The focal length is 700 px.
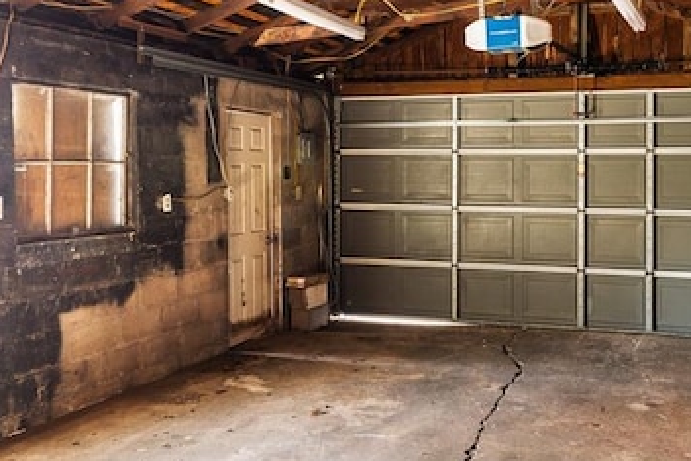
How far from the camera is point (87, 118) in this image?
201 inches

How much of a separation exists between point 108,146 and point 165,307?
1.29 meters

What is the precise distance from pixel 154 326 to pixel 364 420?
1930 mm

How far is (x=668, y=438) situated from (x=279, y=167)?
14.1 feet

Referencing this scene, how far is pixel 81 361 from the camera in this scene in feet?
16.4

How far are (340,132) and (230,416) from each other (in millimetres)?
3688

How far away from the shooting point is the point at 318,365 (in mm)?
5796

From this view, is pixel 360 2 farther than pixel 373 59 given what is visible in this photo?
No

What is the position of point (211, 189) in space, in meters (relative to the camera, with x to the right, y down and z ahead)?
(-1.09, -0.35, 6.03)

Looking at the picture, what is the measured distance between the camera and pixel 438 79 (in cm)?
703

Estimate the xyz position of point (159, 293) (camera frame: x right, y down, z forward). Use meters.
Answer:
(-1.37, 0.46, 5.61)

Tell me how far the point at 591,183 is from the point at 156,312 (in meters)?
4.01

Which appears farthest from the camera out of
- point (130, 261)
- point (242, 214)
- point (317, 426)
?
point (242, 214)

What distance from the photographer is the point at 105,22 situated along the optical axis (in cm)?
503

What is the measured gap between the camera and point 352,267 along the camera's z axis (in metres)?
7.66

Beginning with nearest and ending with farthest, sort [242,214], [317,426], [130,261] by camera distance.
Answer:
[317,426], [130,261], [242,214]

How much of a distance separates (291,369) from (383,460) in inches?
76.6

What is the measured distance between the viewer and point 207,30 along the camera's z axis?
5.96m

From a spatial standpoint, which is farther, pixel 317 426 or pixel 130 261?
pixel 130 261

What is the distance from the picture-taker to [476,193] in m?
7.00

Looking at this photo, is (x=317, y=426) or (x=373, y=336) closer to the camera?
(x=317, y=426)

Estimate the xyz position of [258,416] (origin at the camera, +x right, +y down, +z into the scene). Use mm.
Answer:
(-526, 1166, 4654)

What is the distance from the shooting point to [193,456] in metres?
4.08
